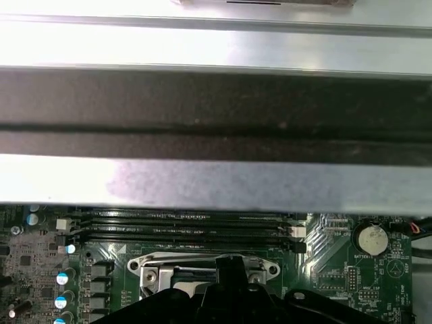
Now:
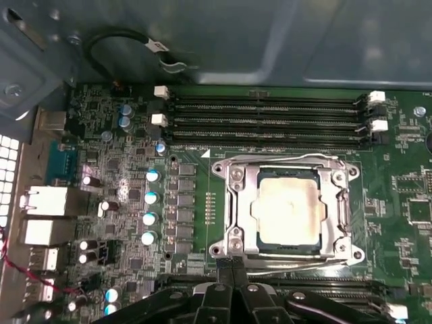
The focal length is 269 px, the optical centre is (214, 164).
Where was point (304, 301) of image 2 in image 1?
on the gripper
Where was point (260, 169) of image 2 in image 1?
[175, 271]
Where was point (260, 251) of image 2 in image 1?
out of view
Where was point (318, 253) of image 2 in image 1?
out of view
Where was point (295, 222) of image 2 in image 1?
out of view
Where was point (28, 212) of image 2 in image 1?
out of view
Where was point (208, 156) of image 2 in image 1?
[124, 252]
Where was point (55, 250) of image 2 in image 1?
out of view
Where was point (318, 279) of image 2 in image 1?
out of view
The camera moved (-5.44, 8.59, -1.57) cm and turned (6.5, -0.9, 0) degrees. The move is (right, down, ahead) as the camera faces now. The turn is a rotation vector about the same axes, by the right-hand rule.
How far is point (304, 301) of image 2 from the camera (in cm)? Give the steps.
In image 1: it moves with the camera, so can't triangulate
Depth by eye: about 10.5 cm
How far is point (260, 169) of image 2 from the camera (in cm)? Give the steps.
In image 1: (175, 271)
Lens distortion: small
With the camera's turn undone = (175, 271) rotated by (-6.5, 0.9, 0) degrees = (177, 308)
Parallax in y = 308 - 169 = 139 px
Pixels from centre = 308 - 164 = 144 px
Depth = (focal length * move down - pixels from centre * move ahead) / parallax = (269 * 8.59 - 144 * (-1.57)) / 139 = (2310.71 - (-226.08)) / 139 = 2536.79 / 139 = 18.3 cm
